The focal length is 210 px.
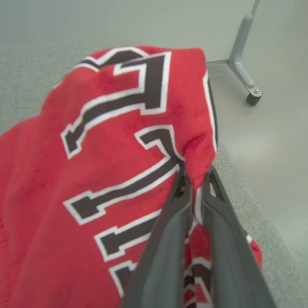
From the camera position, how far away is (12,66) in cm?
25.8

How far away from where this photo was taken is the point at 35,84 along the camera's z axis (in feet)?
0.79

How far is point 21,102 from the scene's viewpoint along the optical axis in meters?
0.23

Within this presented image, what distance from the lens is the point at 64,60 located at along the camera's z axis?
271 mm

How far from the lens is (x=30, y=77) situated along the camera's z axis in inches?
9.76

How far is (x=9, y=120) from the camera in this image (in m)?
0.21

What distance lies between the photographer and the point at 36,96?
231mm

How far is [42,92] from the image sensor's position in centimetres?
23.5
